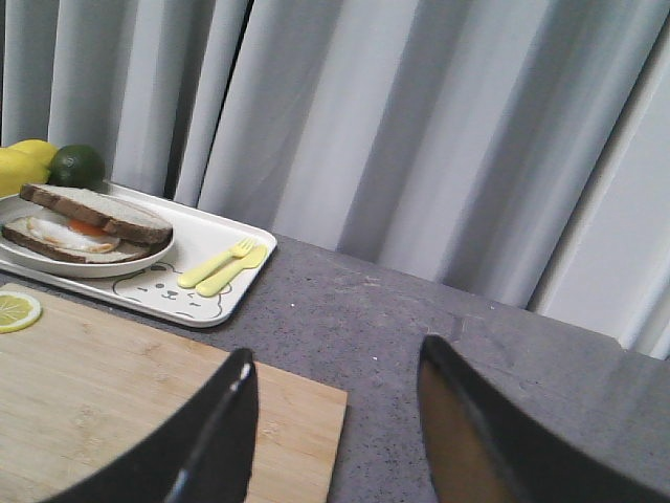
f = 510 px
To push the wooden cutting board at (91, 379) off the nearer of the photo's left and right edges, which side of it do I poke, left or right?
right
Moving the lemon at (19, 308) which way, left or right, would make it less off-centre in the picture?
right
